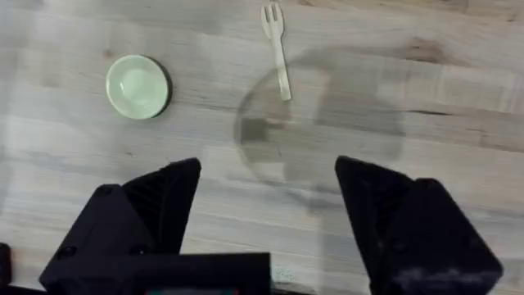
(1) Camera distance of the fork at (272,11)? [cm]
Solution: Around 35.3 cm.
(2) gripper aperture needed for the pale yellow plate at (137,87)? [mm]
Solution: I'd estimate 80 mm.
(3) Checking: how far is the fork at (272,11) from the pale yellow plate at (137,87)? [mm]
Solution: Approximately 193 mm.
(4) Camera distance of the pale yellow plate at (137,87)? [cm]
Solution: Around 38.1 cm.
